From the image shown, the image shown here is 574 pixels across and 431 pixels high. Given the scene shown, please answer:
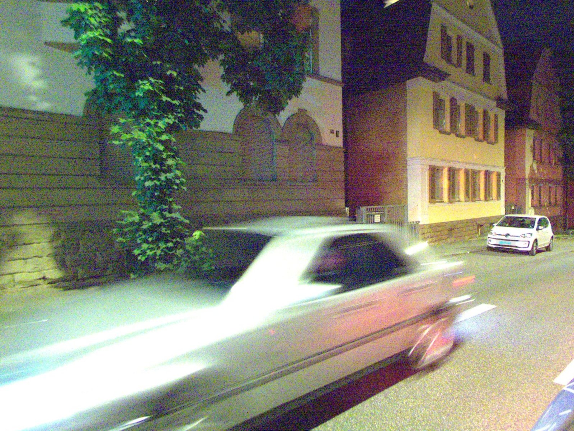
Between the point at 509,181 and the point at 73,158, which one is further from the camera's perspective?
the point at 509,181

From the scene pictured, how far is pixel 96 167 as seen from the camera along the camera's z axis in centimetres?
684

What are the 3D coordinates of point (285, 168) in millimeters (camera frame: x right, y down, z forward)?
(-50, -1258, 9868)

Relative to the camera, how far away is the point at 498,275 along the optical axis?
8574 millimetres

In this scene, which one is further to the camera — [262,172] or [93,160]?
[262,172]

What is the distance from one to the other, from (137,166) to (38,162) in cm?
281

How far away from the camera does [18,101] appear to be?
6093 mm

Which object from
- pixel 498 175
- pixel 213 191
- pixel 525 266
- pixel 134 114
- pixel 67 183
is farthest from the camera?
pixel 498 175

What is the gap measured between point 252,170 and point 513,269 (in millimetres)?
7373

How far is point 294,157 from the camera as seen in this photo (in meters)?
10.3

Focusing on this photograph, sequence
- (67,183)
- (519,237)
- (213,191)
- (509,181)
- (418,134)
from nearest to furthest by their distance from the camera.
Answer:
(67,183) < (213,191) < (519,237) < (418,134) < (509,181)

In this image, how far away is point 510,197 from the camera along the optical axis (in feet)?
78.1

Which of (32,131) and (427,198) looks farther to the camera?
(427,198)

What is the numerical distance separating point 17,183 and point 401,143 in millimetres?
13409

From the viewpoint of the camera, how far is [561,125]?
1091 inches

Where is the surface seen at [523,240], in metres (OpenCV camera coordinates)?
(8.75, 0.88, 13.16)

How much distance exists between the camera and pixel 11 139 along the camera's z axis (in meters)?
5.99

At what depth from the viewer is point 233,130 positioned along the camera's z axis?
8799mm

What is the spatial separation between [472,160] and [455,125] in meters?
2.40

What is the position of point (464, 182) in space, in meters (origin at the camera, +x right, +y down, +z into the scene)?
(8.59, -1.51, 17.16)

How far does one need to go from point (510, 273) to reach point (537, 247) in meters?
5.98

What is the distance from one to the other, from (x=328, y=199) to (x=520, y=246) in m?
7.93

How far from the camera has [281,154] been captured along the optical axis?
9750 mm
